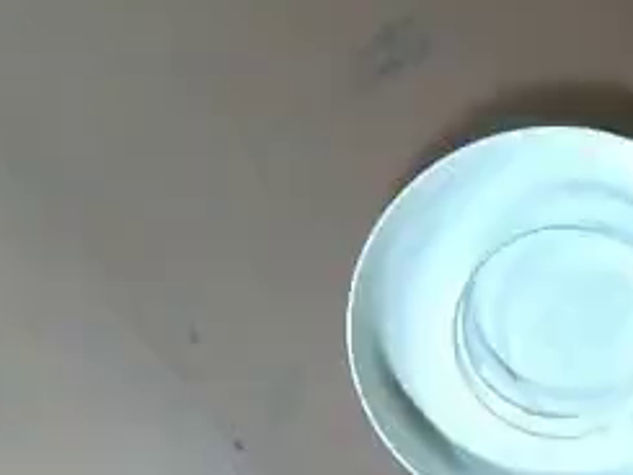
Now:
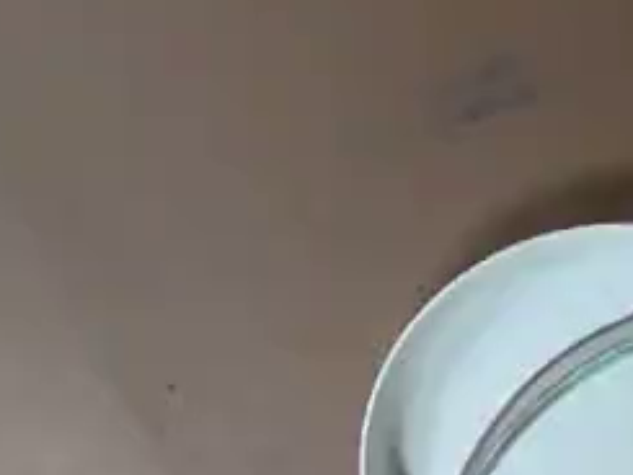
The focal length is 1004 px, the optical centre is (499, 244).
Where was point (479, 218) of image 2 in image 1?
[411, 146]
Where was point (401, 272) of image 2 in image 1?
[358, 202]
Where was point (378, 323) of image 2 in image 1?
[348, 247]
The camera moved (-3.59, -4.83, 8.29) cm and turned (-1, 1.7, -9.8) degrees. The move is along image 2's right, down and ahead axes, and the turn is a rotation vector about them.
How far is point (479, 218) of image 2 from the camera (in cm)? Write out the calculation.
Match in image 1: (411, 146)
Lens distortion: small
Corrected for the turn = (411, 146) rotated by (1, -1.7, 9.8) degrees = (400, 112)
Shift in y = 112 − 218 = -106 px
Pixels from centre = 112 − 244 = -132 px
Depth = (focal length × move down − pixels from centre × move ahead) / shift = (1004 × (-4.83) − (-132) × 8.29) / (-106) = (-4849.32 − (-1094.28)) / (-106) = -3755.04 / (-106) = 35.4 cm
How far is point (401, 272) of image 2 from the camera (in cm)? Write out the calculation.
Match in image 1: (358, 202)
Lens distortion: small
Corrected for the turn = (358, 202) rotated by (1, -1.7, 9.8) degrees = (338, 158)
Shift in y = 158 − 272 = -114 px
Pixels from centre = 158 − 244 = -86 px
Depth = (focal length × move down − pixels from centre × move ahead) / shift = (1004 × (-4.83) − (-86) × 8.29) / (-114) = (-4849.32 − (-712.94)) / (-114) = -4136.38 / (-114) = 36.3 cm
